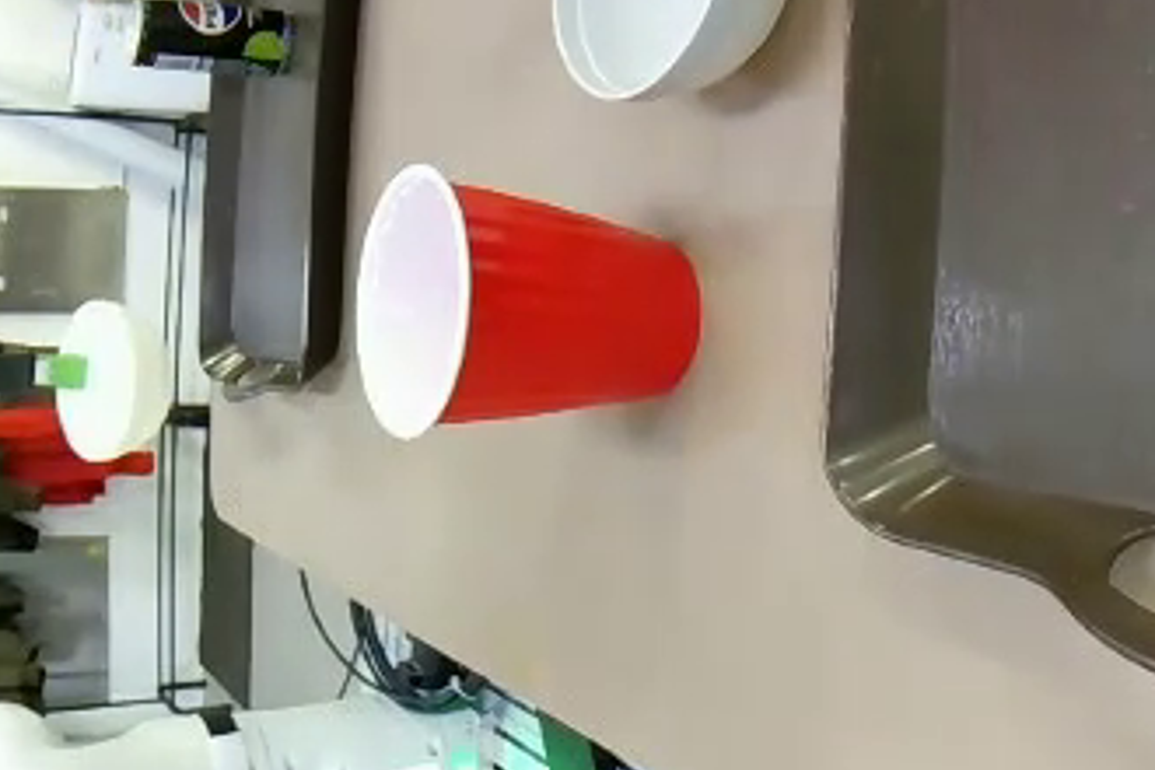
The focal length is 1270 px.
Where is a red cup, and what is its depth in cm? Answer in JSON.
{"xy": [505, 306], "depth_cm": 41.5}
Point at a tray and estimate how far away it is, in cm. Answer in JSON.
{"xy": [264, 337], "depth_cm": 92.8}
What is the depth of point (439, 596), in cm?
69.2
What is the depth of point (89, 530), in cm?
434.8
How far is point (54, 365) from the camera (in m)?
0.863
